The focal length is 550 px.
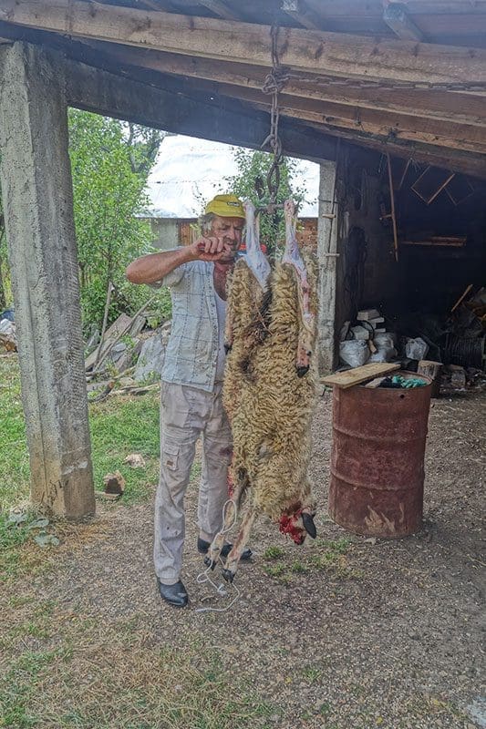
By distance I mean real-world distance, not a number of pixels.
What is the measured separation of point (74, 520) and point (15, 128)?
8.74 feet

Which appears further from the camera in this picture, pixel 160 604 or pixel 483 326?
pixel 483 326

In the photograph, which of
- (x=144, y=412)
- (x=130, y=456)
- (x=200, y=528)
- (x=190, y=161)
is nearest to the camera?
(x=200, y=528)

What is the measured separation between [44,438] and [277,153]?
2.56 m

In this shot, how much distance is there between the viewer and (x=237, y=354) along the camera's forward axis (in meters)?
2.66

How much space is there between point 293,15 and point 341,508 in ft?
10.1

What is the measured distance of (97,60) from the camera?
3.63 m

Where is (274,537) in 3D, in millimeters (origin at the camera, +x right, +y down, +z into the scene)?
(217, 1207, 3850)

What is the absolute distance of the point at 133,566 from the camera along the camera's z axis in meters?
3.50

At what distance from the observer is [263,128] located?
17.0 ft

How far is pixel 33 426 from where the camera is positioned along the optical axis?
3.82 meters

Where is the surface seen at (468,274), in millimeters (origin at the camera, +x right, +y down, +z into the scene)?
(4175, -1665, 10211)

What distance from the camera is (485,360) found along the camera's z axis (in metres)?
8.50

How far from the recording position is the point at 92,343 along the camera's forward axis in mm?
8938

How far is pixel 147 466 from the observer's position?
505 cm

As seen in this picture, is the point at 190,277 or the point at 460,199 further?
the point at 460,199

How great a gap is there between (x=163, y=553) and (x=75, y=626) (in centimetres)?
59

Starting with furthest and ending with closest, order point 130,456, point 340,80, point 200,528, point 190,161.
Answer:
point 190,161
point 130,456
point 200,528
point 340,80

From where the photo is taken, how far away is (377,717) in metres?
2.38

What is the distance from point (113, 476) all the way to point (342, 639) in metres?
2.30

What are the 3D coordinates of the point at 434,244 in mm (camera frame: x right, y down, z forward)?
(3142, -1967, 9039)

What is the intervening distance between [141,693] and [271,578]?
1083mm
